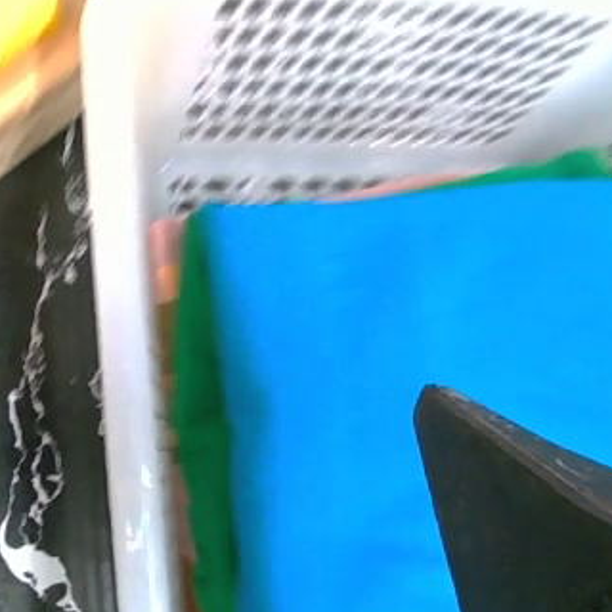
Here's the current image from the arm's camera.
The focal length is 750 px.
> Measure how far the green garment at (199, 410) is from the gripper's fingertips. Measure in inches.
around 4.4 inches
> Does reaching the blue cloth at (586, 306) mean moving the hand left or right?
right
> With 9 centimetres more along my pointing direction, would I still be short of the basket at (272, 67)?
yep
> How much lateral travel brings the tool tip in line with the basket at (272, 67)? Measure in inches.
right: 1.0 inches
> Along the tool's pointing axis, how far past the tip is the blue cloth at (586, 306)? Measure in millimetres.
around 90 millimetres
